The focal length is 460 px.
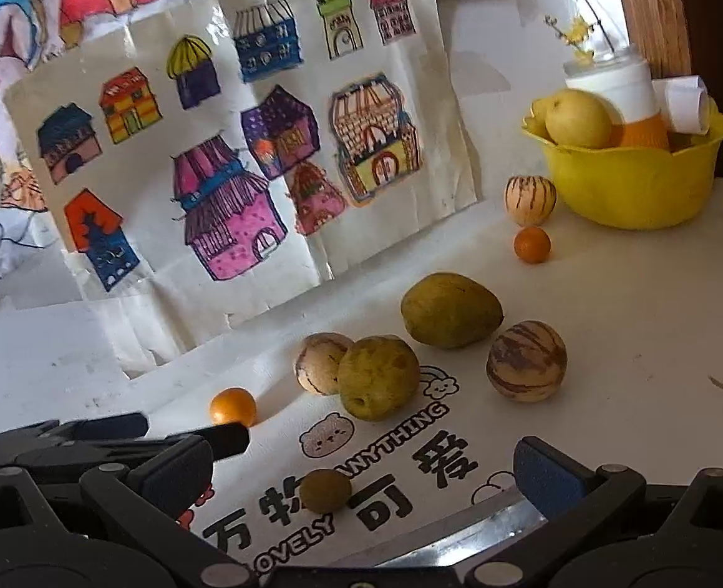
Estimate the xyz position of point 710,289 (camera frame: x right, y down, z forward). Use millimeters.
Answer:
(274, -9, 293)

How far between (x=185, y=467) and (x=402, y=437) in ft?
0.659

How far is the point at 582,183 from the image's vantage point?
14.54 inches

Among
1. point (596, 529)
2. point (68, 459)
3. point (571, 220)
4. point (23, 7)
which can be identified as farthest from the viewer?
point (571, 220)

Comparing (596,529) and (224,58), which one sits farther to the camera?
(224,58)

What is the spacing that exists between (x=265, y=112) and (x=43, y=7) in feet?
0.661

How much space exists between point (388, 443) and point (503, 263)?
0.672 ft

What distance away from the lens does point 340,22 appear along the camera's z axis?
340 millimetres

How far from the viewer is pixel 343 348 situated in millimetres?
329

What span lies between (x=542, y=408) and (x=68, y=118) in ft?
1.234

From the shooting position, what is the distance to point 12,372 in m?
0.315

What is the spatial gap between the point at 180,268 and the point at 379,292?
180 mm

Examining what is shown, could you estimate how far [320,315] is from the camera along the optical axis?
423 millimetres

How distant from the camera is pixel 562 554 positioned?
57 mm

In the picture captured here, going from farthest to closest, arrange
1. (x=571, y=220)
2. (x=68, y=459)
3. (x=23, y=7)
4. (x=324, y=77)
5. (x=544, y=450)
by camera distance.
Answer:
1. (x=571, y=220)
2. (x=324, y=77)
3. (x=23, y=7)
4. (x=68, y=459)
5. (x=544, y=450)

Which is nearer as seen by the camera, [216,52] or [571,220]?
[216,52]

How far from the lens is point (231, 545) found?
0.825 feet

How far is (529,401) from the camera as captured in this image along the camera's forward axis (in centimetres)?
26.5

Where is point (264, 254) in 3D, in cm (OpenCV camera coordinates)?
(-8.0, -3.3, 38.2)

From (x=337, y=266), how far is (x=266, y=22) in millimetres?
219

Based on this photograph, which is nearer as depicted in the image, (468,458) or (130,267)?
(468,458)

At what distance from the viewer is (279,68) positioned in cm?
33.4

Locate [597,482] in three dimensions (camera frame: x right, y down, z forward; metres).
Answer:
(0.050, 0.039, 0.084)
